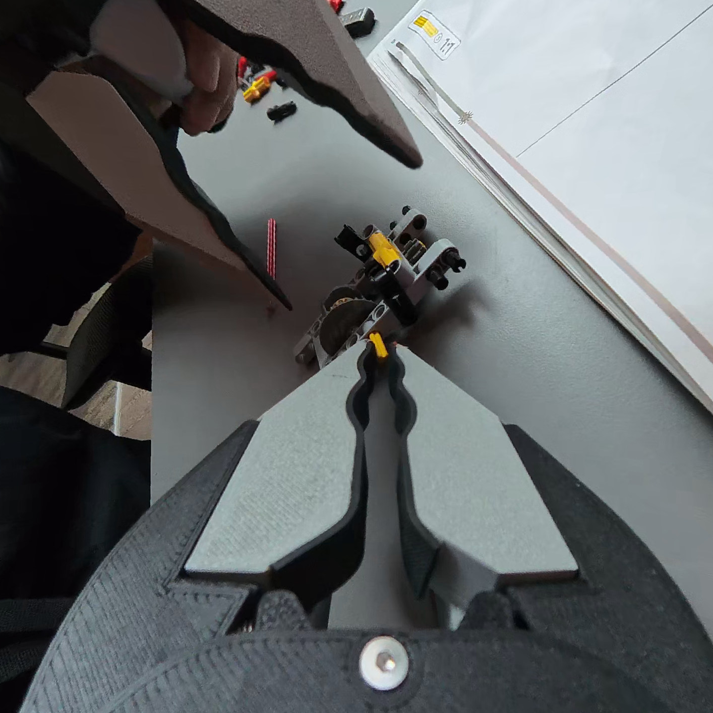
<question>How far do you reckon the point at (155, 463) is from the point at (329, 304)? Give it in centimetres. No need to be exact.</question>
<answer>Around 18 centimetres, point to point.</answer>
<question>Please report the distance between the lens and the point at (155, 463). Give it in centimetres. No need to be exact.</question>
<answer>It's about 27 centimetres away.</answer>
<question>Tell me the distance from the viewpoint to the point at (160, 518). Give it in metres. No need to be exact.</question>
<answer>Depth: 0.07 metres.</answer>
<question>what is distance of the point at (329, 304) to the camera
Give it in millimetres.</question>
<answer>It's about 176 millimetres away.</answer>
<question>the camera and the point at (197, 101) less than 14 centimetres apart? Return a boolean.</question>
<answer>false</answer>
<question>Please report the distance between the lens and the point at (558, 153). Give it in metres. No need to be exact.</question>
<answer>About 0.13 metres from the camera.</answer>
